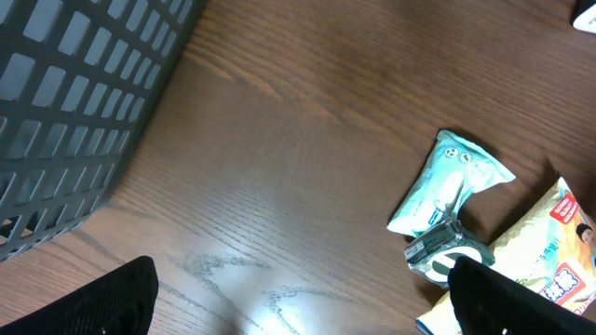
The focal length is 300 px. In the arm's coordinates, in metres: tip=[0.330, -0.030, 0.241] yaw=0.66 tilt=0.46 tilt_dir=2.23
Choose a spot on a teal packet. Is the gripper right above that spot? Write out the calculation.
Teal packet: at (462, 171)
Where the gripper would land: (298, 199)
Error right in the image ≈ 0.168 m
Error up in the image ≈ 0.033 m
Image right, in the arm's axes = (cos(yaw), sin(yaw)) = (cos(0.66), sin(0.66)) = (0.790, 0.613)
Image up, in the arm's axes = (-sin(yaw), cos(yaw)) = (-0.613, 0.790)
Move = error right * image right + error up * image up = 0.168 * (0.790, 0.613) + 0.033 * (-0.613, 0.790) = (0.112, 0.129) m
Goal = tip + move = (0.330, -0.030) + (0.112, 0.129) = (0.442, 0.099) m
Length of the move = sqrt(0.112^2 + 0.129^2) = 0.171 m
Lined up (within 0.02 m)? 0.171 >= 0.02, so no
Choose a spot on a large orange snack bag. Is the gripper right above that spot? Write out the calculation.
Large orange snack bag: at (543, 250)
Where the gripper would land: (298, 199)
Error right in the image ≈ 0.238 m
Error up in the image ≈ -0.043 m
Image right, in the arm's axes = (cos(yaw), sin(yaw)) = (cos(0.66), sin(0.66)) = (0.790, 0.613)
Image up, in the arm's axes = (-sin(yaw), cos(yaw)) = (-0.613, 0.790)
Move = error right * image right + error up * image up = 0.238 * (0.790, 0.613) + (-0.043) * (-0.613, 0.790) = (0.214, 0.112) m
Goal = tip + move = (0.330, -0.030) + (0.214, 0.112) = (0.544, 0.082) m
Length of the move = sqrt(0.214^2 + 0.112^2) = 0.242 m
Lined up (within 0.02 m)? 0.242 >= 0.02, so no
